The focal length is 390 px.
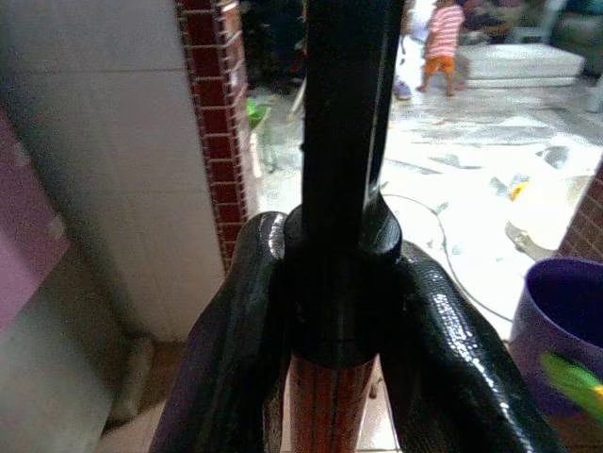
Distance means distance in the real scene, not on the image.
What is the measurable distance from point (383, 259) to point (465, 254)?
1430 mm

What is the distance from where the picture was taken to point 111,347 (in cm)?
88.8

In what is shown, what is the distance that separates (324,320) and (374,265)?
16 mm

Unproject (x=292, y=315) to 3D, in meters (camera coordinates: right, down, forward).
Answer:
(-0.002, 0.018, 0.076)

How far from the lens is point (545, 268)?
894 mm

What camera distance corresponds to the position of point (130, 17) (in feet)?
2.018

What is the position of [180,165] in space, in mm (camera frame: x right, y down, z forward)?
(-251, -116, 773)

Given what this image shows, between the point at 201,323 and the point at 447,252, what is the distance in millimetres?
1429

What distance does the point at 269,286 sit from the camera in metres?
0.068

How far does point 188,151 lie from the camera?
75.4 centimetres

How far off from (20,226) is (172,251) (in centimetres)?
33.1

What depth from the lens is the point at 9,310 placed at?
579mm

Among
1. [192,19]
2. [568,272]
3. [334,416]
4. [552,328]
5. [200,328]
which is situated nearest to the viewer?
[200,328]

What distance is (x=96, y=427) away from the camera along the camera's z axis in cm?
80.9

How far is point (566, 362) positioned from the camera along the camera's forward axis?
781 mm

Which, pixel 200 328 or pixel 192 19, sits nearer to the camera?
pixel 200 328

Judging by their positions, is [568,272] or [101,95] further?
[568,272]
